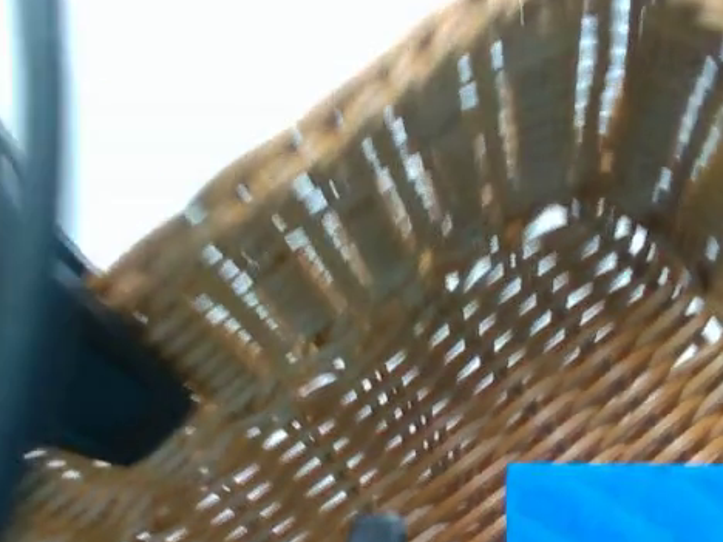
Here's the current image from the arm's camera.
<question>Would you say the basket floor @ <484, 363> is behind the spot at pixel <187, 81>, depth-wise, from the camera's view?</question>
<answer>No.</answer>
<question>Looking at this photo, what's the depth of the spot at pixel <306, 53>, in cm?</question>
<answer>38 cm.</answer>
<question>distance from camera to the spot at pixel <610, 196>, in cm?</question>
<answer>27 cm.</answer>
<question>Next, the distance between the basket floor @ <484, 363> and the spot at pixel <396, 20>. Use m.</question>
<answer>0.17 m.</answer>
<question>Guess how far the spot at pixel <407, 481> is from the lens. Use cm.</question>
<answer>27 cm.</answer>
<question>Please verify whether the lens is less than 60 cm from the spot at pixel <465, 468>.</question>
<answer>Yes.</answer>
